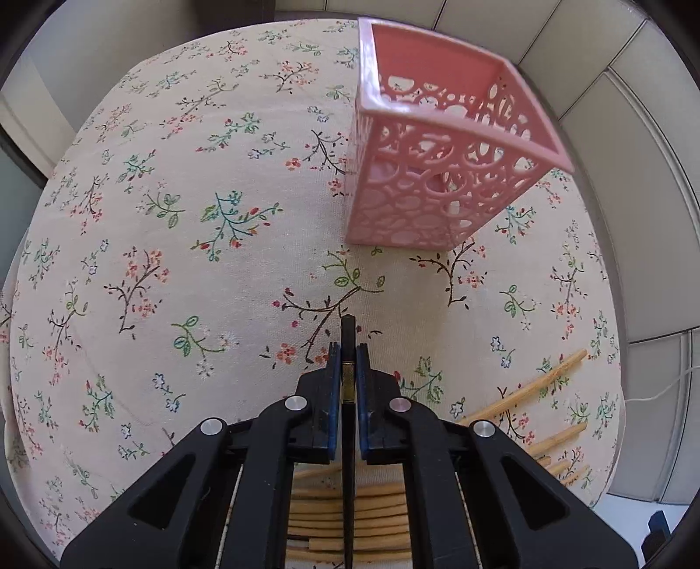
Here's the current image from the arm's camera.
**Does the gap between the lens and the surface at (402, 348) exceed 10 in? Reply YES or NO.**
NO

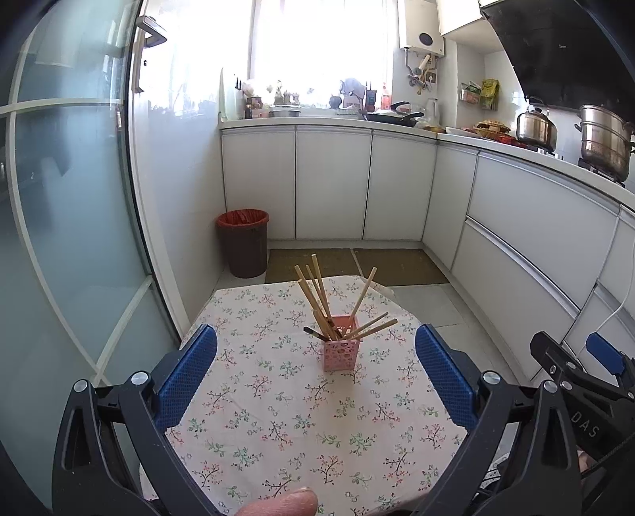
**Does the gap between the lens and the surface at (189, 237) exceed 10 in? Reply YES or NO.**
YES

